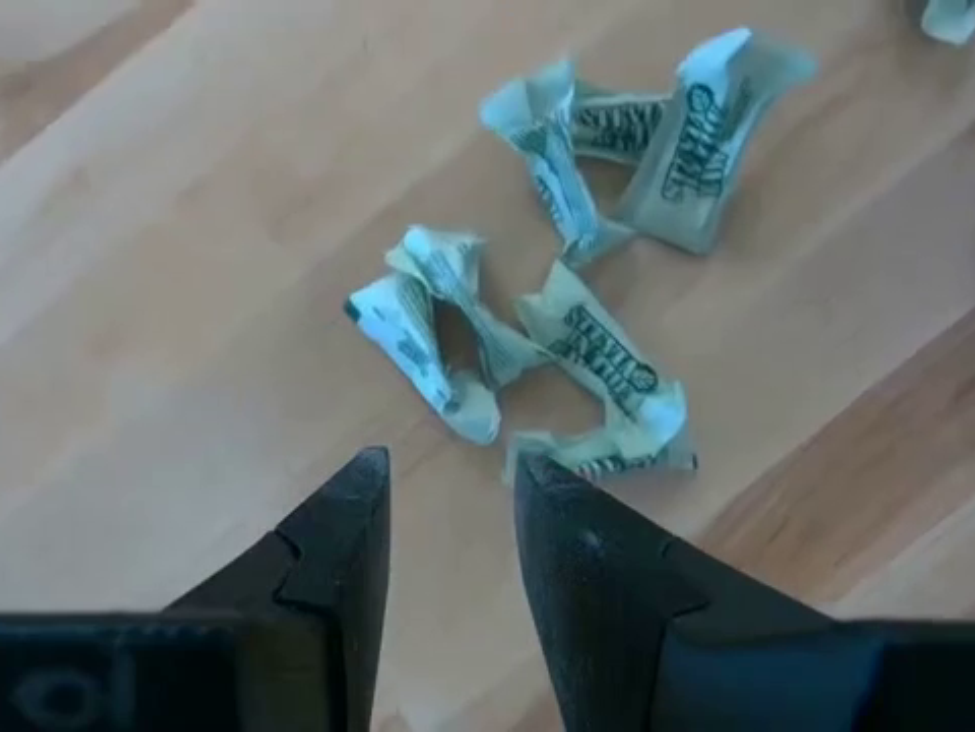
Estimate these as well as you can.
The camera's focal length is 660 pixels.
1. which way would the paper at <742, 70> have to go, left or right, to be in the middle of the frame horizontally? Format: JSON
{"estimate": "left"}
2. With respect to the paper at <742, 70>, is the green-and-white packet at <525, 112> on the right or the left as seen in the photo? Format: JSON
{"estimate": "left"}
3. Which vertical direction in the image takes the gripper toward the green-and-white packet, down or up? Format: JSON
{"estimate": "up"}
